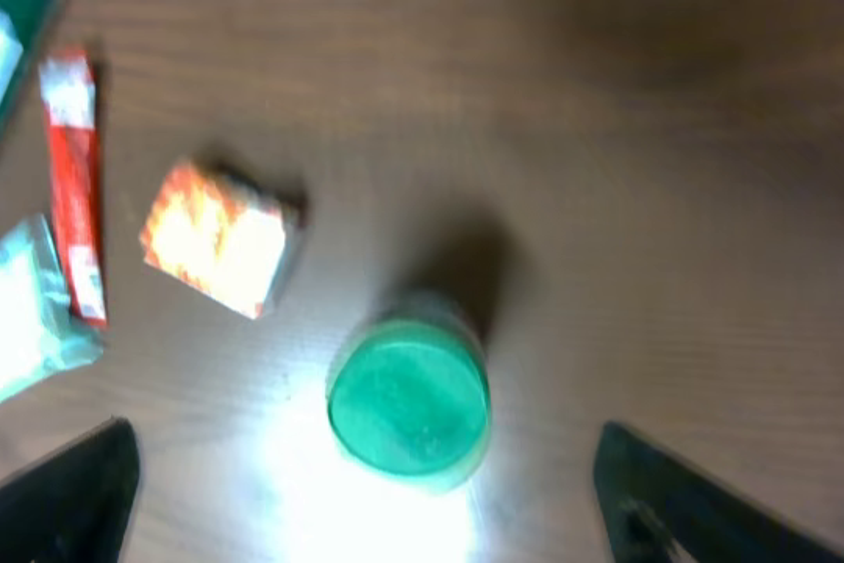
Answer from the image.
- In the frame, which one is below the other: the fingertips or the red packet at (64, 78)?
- The fingertips appear below the red packet at (64, 78) in the frame.
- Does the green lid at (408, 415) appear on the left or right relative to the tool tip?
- My answer: right.
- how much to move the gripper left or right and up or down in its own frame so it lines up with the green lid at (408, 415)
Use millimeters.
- Move the gripper 17 millimeters right and 51 millimeters down.
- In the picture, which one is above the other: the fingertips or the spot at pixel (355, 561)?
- In the picture, the fingertips are above the spot at pixel (355, 561).
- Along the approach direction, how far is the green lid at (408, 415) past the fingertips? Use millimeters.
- Around 76 millimeters forward.
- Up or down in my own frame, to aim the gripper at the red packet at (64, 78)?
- Move up.
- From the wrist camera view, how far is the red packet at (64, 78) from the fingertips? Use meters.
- I estimate 0.305 meters.
